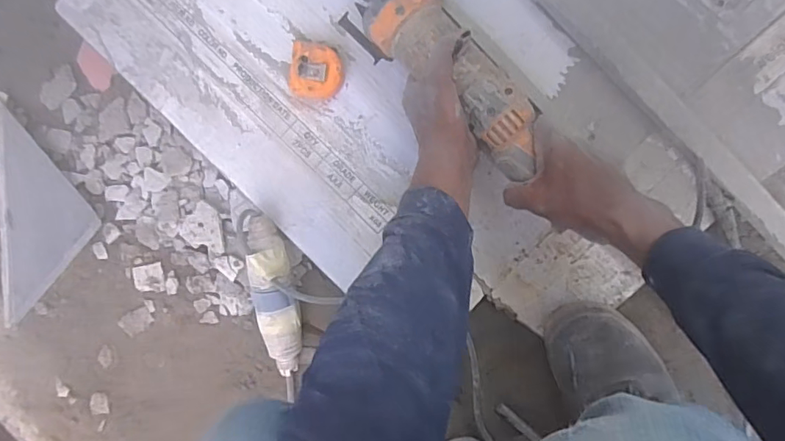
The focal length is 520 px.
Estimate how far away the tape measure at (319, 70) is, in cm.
57.3
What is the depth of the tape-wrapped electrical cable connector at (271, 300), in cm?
59.2
